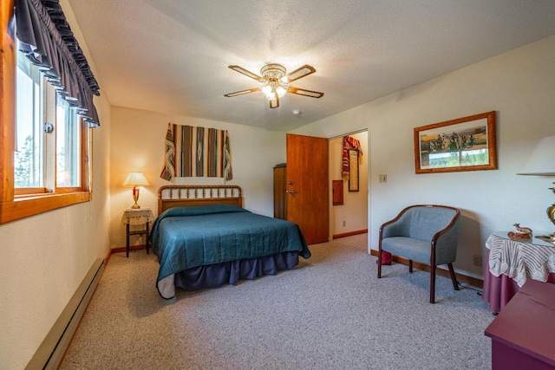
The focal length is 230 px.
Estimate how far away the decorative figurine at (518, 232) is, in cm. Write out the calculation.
Edges: (507, 233), (532, 233)
True size ≈ 21.0 cm
Apparent size = 532 - 507 = 25 px
Depth = focal length · true size / apparent size = 230 · 21.0 / 25 = 193.2 cm
